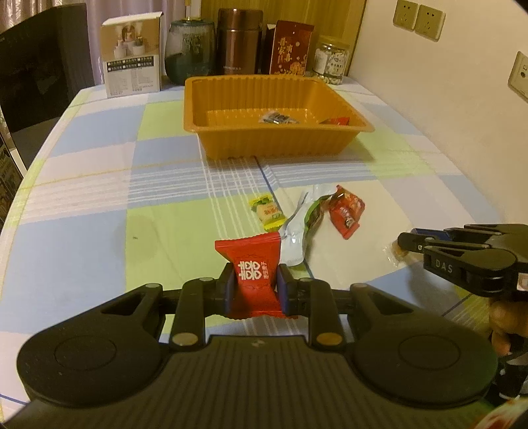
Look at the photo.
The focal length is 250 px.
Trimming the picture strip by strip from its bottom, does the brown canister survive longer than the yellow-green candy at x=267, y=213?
yes
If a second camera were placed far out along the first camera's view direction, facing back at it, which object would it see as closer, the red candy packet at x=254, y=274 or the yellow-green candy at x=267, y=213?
the yellow-green candy
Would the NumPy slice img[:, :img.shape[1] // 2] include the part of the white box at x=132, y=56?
yes
